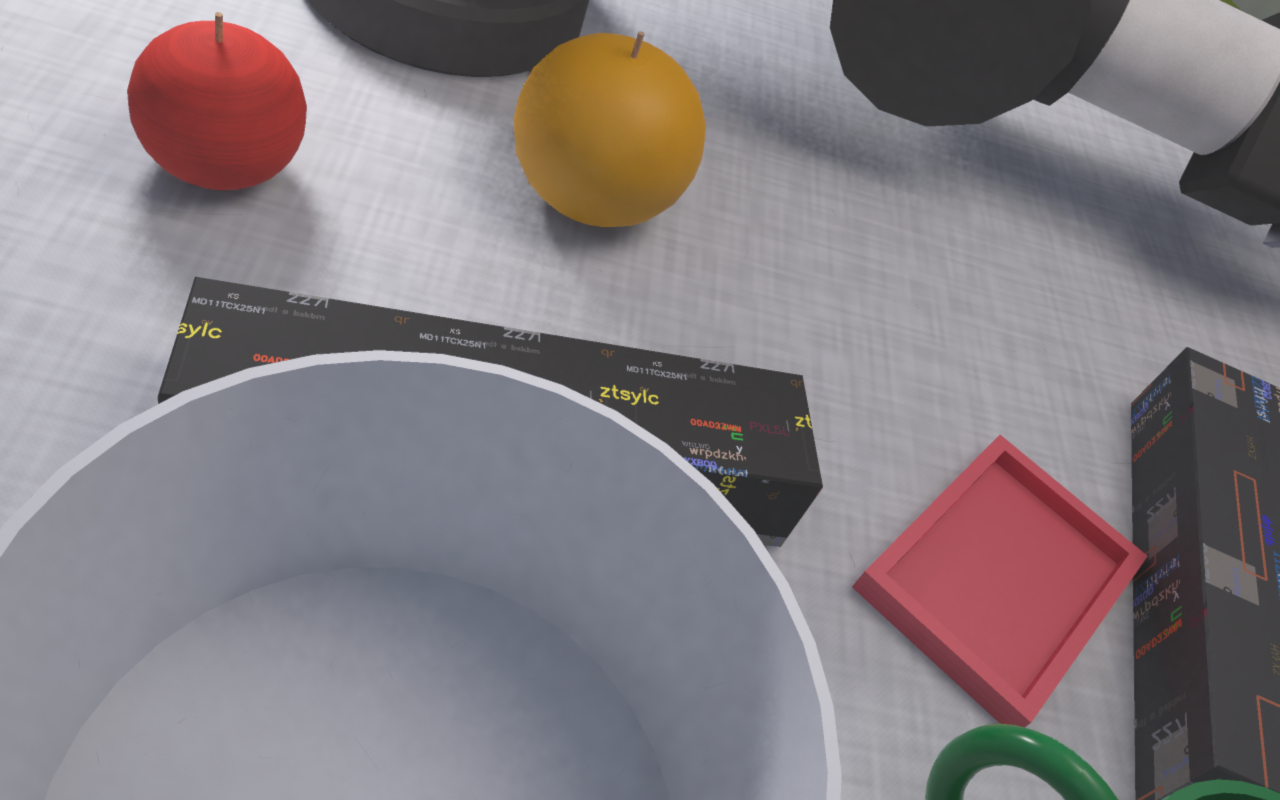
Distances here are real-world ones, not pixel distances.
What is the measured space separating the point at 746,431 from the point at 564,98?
0.479 feet

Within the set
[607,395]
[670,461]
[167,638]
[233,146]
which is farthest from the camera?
[233,146]

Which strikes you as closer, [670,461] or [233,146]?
[670,461]

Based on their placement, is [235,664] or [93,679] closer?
[93,679]

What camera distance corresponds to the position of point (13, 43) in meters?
0.425

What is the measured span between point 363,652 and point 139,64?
0.717ft

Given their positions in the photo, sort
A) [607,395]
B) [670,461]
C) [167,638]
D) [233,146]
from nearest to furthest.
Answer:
[670,461] < [167,638] < [607,395] < [233,146]

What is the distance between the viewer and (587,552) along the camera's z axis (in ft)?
0.977

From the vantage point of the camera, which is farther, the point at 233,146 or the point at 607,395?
the point at 233,146

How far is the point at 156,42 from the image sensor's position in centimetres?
37.3

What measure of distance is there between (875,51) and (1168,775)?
12.19 inches

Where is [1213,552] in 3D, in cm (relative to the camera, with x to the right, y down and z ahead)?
(19.8, 5.3, 37.5)

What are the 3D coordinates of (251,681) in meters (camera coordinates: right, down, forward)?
(-0.104, 0.075, 0.291)

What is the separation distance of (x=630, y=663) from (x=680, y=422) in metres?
0.079

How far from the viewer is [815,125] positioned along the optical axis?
55.0cm

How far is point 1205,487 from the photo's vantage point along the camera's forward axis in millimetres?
396

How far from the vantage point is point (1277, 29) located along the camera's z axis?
488 mm

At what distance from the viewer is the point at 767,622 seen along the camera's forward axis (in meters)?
0.250

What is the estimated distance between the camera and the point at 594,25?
551mm

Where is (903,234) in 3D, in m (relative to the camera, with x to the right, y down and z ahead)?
(0.124, -0.078, 0.512)

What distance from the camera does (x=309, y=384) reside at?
25.2 centimetres

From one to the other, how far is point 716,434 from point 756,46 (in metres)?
0.312

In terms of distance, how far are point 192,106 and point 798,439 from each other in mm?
230
